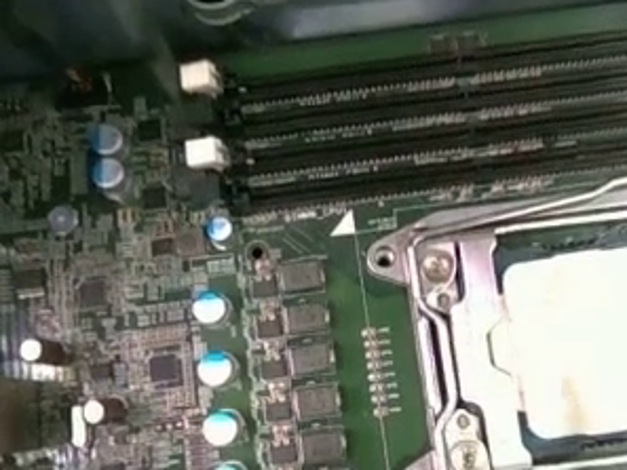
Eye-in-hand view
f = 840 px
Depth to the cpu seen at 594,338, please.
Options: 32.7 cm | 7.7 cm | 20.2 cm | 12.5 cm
20.2 cm

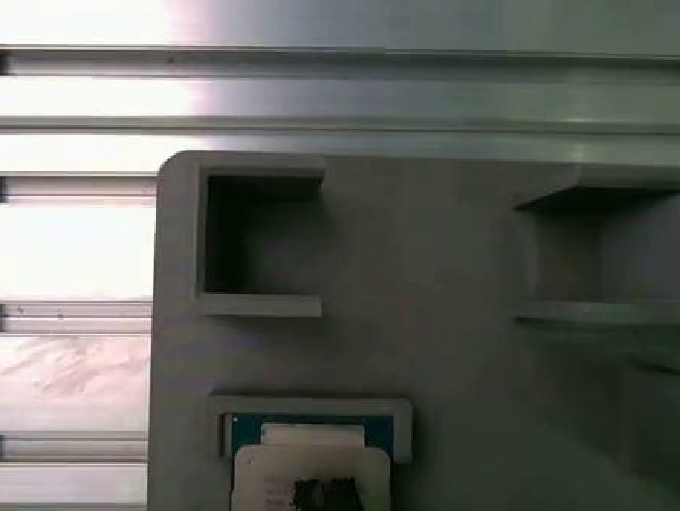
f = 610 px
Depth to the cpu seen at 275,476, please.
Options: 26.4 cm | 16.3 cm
16.3 cm

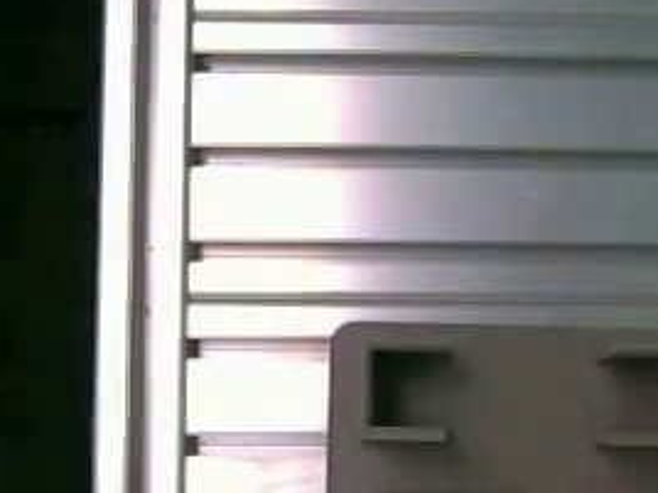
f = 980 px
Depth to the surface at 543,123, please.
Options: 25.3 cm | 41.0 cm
41.0 cm

